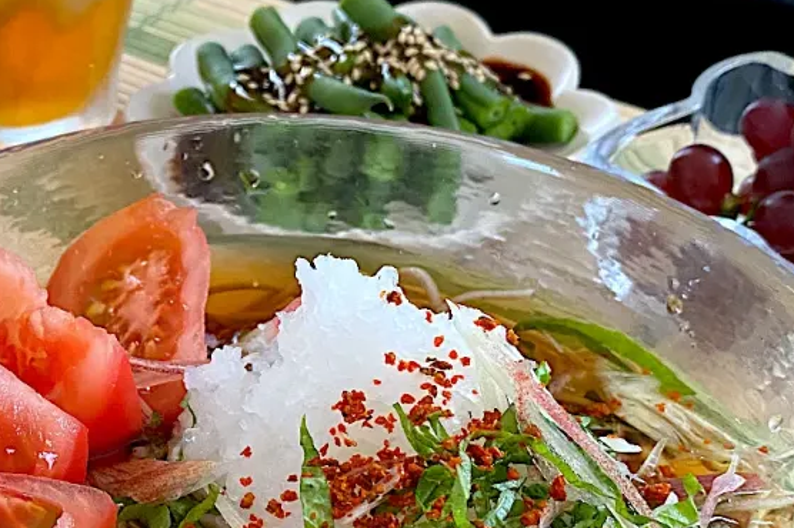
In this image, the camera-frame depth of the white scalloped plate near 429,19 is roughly 55.9 cm.
